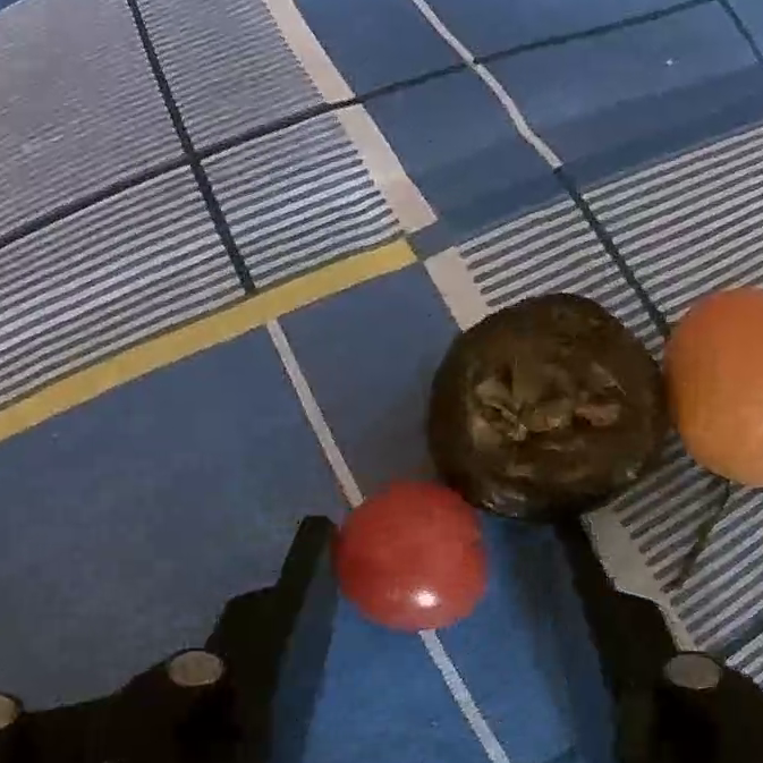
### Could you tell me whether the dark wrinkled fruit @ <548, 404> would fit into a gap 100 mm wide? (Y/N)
Y.

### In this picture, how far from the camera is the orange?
Roughly 113 mm.

